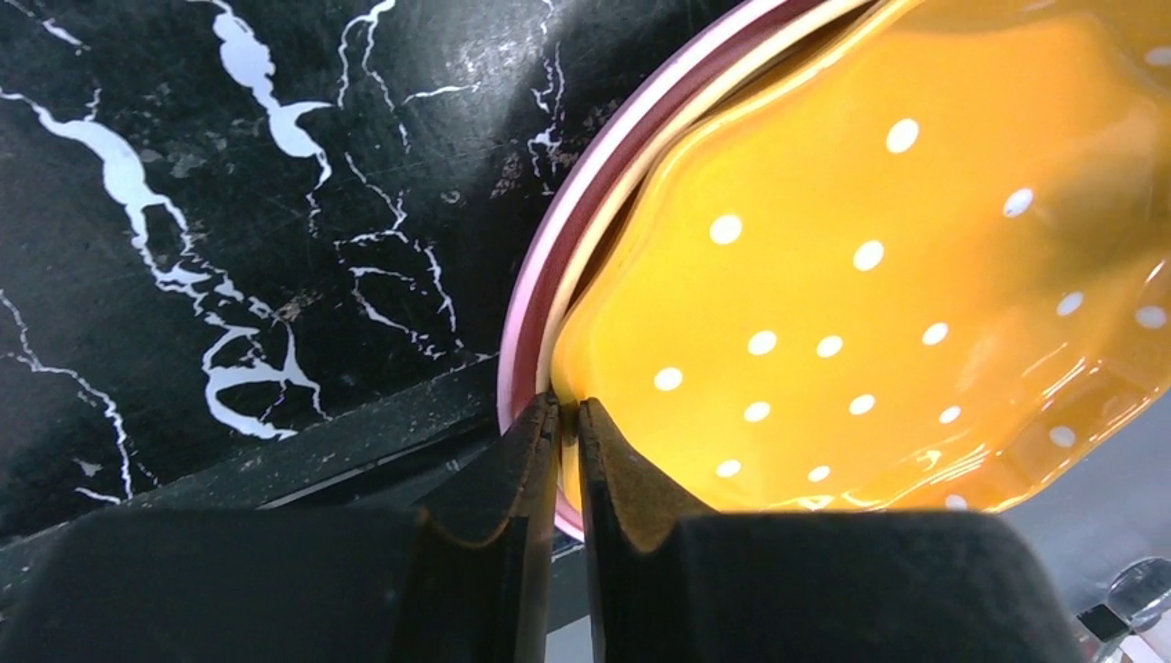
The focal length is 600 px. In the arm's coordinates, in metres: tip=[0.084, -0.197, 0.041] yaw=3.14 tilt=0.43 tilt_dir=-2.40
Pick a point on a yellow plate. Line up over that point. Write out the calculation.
Yellow plate: pixel (867, 332)
Where the gripper would land: (531, 341)
Offset right in the image ~ 0.089 m
Offset up in the image ~ 0.005 m
Image right, in the arm's axes = (cos(yaw), sin(yaw)) = (cos(3.14), sin(3.14)) = (-1.000, 0.002)
Image up, in the arm's axes = (-sin(yaw), cos(yaw)) = (-0.002, -1.000)
Move = offset right * image right + offset up * image up = 0.089 * (-1.000, 0.002) + 0.005 * (-0.002, -1.000) = (-0.089, -0.005) m
New position = tip + move = (0.084, -0.197) + (-0.089, -0.005) = (-0.005, -0.202) m
Distance to move = sqrt((-0.089)**2 + (-0.005)**2) = 0.089 m
Lined up to begin with (within 0.02 m)? 0.089 >= 0.02, so no
